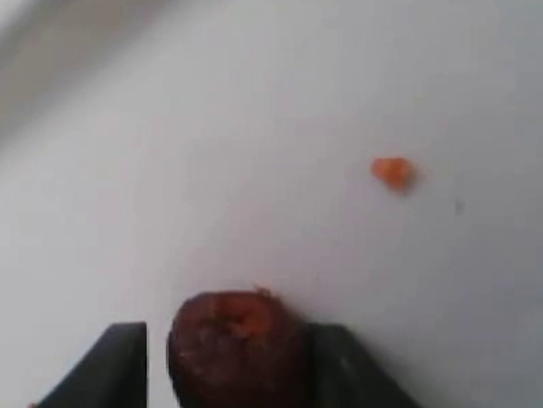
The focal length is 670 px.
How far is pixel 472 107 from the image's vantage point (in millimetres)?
104

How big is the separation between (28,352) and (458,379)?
0.089 metres

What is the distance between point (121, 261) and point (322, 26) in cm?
5.9

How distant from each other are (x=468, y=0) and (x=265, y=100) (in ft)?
0.111

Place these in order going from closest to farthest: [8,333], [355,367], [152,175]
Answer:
[355,367]
[152,175]
[8,333]

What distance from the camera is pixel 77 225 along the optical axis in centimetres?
13.0

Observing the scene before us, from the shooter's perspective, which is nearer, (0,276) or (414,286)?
(414,286)

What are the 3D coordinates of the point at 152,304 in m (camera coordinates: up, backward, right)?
(-0.020, -0.132, -0.023)

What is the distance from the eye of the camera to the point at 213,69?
112mm

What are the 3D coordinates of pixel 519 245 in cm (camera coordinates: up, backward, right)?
(-0.6, -11.0, 3.9)

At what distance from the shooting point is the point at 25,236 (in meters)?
0.134

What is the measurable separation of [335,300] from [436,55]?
0.150 feet

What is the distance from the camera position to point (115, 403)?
0.095 metres

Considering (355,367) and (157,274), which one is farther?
(157,274)

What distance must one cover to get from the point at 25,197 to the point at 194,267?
0.121 ft

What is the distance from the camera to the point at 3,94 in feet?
0.406

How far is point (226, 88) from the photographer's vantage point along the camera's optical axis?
112 millimetres

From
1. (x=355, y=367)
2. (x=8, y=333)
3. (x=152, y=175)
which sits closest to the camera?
(x=355, y=367)

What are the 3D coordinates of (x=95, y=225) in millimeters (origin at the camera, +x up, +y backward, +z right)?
(-4, -129, -34)

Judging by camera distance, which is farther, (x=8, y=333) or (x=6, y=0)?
(x=8, y=333)

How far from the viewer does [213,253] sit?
0.409ft

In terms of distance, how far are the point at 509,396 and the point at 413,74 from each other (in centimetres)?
5.8

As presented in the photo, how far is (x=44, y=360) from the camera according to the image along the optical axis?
0.145 metres
